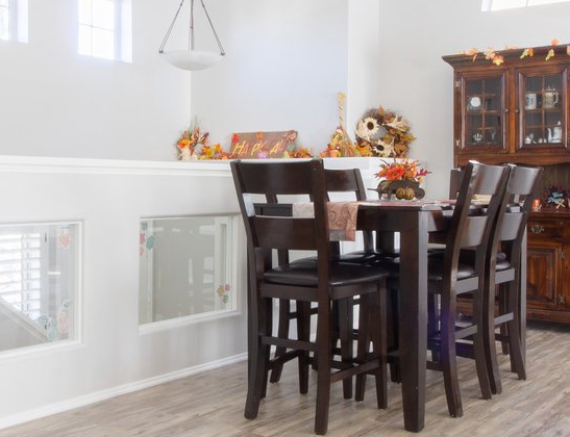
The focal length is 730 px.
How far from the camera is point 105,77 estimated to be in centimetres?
650

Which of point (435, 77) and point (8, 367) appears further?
point (435, 77)

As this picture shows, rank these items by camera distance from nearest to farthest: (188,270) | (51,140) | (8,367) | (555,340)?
(8,367) → (188,270) → (555,340) → (51,140)

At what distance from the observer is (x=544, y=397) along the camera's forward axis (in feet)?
11.0

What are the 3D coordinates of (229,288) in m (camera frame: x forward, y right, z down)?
(4.01, -0.30, 0.38)

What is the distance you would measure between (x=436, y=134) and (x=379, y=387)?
3.43 meters

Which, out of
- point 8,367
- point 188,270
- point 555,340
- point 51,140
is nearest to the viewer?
point 8,367

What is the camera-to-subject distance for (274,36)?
665 cm

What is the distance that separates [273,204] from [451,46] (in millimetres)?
3088

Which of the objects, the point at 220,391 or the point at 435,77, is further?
the point at 435,77

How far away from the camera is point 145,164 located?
3.44 meters

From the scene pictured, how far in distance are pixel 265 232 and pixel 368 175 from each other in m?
2.52

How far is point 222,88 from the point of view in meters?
7.06

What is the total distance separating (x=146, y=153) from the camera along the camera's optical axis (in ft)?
22.6

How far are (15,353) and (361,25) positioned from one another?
14.1 ft

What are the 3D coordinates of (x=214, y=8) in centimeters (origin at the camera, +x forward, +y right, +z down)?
(711, -69, -206)

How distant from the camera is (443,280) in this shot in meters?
3.07

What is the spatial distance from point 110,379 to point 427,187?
3.64 meters

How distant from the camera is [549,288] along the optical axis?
5.03m

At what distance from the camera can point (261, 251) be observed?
299 cm

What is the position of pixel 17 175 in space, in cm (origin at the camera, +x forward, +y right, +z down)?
(296, -109, -18)

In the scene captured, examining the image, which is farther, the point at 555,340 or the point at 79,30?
the point at 79,30

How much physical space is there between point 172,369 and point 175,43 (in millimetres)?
4292
